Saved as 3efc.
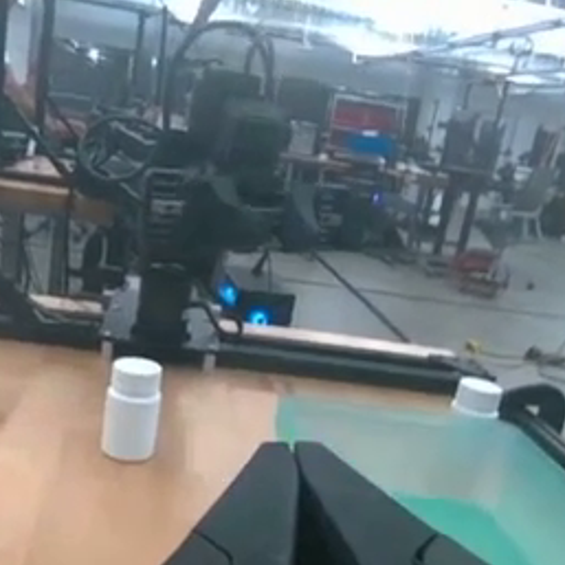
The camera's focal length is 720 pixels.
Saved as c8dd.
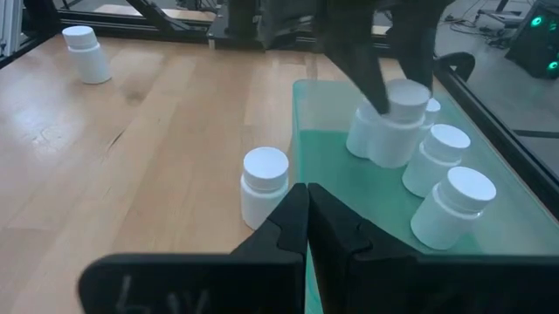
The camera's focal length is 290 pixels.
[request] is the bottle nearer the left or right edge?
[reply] right
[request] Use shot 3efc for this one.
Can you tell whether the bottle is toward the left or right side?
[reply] left
